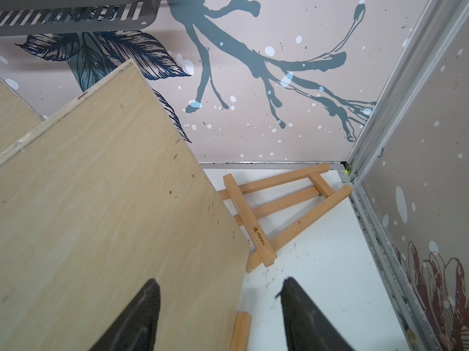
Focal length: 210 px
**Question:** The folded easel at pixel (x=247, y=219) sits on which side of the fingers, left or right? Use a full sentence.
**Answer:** The lateral correction needed for the folded easel at pixel (x=247, y=219) is to the right.

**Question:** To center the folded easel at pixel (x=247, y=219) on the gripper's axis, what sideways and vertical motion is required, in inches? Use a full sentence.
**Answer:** The in-plane displacement from the gripper axis to the folded easel at pixel (x=247, y=219) amounts to 1.9 in to the right and 6.3 in down.

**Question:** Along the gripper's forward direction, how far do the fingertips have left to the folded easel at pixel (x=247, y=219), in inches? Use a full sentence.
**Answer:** Ignoring sideways offset, the folded easel at pixel (x=247, y=219) is ahead of the fingertips along the gripper's pointing direction by 9.6 in.

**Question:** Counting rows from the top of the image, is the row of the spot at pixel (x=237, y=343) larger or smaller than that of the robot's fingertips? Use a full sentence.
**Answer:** The row number is larger for the spot at pixel (x=237, y=343).

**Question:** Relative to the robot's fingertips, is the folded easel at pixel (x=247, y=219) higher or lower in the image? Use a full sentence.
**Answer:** In the image, the folded easel at pixel (x=247, y=219) appears higher than the robot's fingertips.

